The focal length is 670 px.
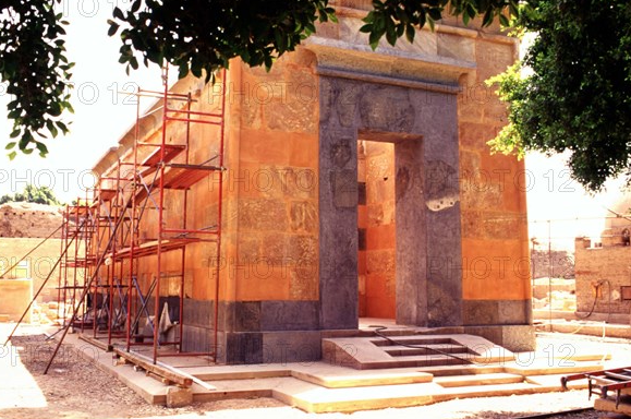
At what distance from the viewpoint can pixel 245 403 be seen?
28.6 ft

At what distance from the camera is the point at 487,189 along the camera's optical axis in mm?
12737

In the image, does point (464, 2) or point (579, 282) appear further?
point (579, 282)

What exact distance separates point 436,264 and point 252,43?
7.49 meters

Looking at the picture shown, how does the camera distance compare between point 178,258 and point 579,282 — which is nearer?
point 178,258

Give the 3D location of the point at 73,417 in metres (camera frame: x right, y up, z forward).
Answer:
(-2.79, -2.40, 7.71)

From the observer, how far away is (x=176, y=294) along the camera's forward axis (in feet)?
44.5

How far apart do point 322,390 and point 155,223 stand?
8799 mm

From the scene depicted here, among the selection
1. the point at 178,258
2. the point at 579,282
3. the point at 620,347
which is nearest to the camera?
the point at 178,258

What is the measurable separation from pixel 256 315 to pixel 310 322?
37.0 inches

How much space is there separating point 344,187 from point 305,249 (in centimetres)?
132

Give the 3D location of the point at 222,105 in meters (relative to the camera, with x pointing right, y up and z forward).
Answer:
(-1.53, 1.72, 11.05)

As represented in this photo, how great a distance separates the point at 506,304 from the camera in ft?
41.5

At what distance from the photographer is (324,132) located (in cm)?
1155

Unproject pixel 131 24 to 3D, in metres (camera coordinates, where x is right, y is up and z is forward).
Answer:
(-1.41, 1.41, 5.10)

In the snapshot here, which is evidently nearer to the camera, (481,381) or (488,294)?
(481,381)

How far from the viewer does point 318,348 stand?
1098 cm

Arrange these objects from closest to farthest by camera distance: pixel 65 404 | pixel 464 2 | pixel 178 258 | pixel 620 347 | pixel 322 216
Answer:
pixel 464 2 → pixel 65 404 → pixel 322 216 → pixel 178 258 → pixel 620 347

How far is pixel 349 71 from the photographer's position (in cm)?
1183

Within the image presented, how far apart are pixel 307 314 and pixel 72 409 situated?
4.09 meters

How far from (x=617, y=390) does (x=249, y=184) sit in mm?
6144

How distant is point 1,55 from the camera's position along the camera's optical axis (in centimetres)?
508

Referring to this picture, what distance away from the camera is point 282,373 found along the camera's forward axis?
1000cm
